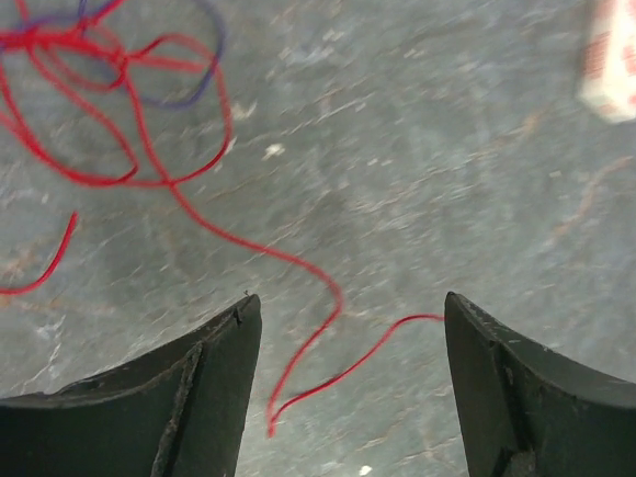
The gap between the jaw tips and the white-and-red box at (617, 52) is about 380 mm.
